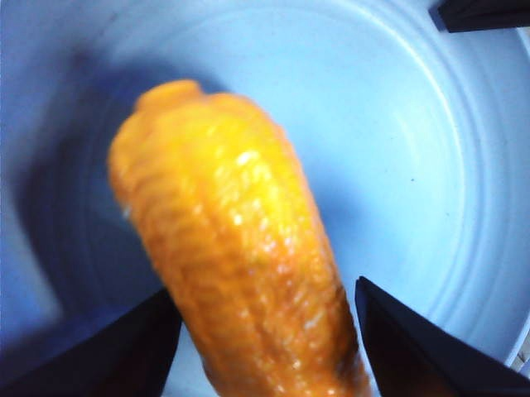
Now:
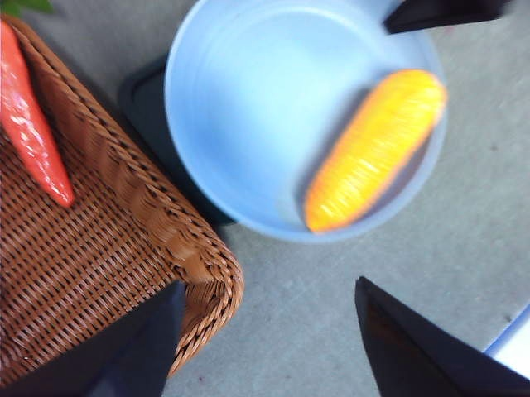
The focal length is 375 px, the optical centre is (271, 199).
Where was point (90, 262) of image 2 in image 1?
out of view
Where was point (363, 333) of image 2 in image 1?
on the gripper
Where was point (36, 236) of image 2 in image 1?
out of view
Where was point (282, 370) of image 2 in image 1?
out of view
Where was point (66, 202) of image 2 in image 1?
out of view
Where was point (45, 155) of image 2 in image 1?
out of view
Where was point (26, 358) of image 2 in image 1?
out of view
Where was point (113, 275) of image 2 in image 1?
out of view
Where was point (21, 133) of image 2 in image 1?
out of view
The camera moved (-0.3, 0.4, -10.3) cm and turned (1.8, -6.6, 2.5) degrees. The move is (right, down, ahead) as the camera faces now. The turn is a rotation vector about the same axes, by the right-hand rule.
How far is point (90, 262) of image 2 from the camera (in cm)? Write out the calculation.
Same point in image 1: out of view, so can't triangulate
Depth ~ 31.2 cm
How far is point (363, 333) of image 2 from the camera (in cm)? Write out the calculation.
Same point in image 1: it moves with the camera, so can't triangulate
Depth ~ 11.3 cm
